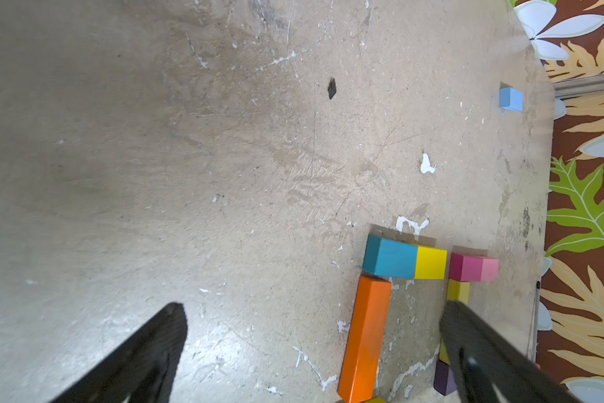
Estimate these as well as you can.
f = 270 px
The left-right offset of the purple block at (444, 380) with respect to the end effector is 15 centimeters to the right.
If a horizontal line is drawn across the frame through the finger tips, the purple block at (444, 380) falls below it.
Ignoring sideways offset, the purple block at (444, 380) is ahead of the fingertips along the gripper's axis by 11 centimeters.
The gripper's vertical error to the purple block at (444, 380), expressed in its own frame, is 26 centimeters down.
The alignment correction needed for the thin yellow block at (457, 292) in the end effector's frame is 17 centimeters to the right and 18 centimeters down.
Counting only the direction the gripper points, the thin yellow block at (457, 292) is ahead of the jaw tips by 16 centimeters.
